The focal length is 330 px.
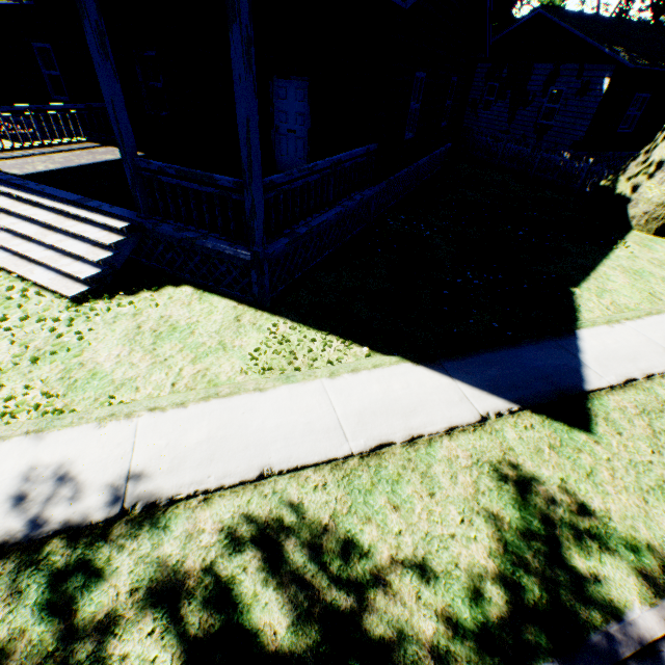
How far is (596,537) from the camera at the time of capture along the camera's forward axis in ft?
10.2

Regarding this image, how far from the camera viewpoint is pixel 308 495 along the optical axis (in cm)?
325

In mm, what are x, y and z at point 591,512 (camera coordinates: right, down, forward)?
(2569, 1786, 3295)

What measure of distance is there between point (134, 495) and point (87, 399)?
1657 mm

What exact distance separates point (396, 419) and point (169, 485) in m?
2.54

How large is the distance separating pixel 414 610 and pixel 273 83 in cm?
1077

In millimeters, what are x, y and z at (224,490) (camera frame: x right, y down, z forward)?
(-1047, 1543, 3238)

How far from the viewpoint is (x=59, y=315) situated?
5.31 metres

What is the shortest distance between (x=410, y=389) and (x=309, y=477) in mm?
1825

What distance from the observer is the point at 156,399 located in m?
4.07

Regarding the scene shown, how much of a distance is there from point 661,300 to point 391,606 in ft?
27.6

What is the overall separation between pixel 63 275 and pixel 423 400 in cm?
656

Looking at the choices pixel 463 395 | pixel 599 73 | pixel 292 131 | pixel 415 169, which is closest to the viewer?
pixel 463 395

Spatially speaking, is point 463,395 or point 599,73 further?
point 599,73

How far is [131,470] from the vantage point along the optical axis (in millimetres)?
3346

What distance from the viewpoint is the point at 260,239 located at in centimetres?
513

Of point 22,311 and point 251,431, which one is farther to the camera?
point 22,311

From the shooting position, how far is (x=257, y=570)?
108 inches

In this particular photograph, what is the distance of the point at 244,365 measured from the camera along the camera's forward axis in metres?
4.76

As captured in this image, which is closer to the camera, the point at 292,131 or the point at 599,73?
the point at 292,131

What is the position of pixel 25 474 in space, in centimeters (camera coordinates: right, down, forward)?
(-300, 138, 325)

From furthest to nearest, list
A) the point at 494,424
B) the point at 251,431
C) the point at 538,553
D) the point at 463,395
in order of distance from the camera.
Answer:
the point at 463,395 > the point at 494,424 > the point at 251,431 > the point at 538,553

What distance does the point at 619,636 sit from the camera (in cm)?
255
